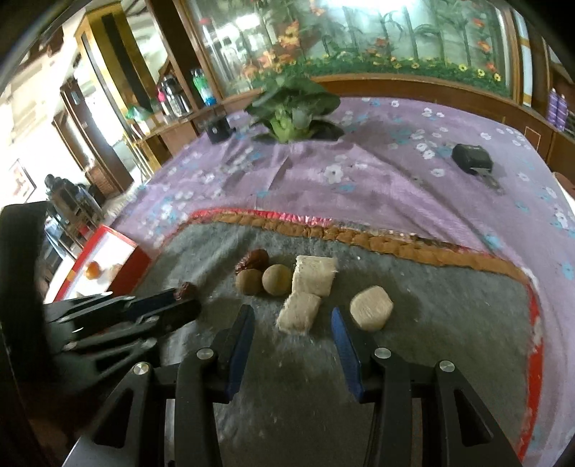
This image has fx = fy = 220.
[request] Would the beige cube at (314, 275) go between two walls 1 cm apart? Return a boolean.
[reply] false
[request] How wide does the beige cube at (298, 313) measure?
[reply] approx. 2.1 cm
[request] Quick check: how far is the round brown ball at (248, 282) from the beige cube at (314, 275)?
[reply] approx. 5.3 cm
